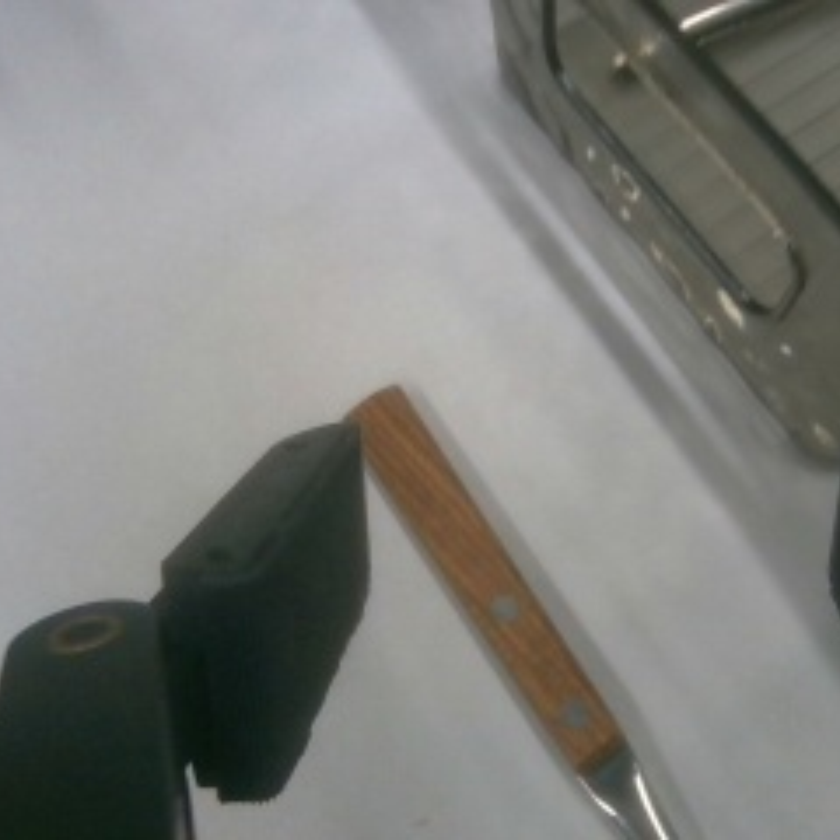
How much is the width of the wooden handle? Use mm. Digits only.
14
How big is the wooden handle along its longest side? Use mm. Digits only.
96
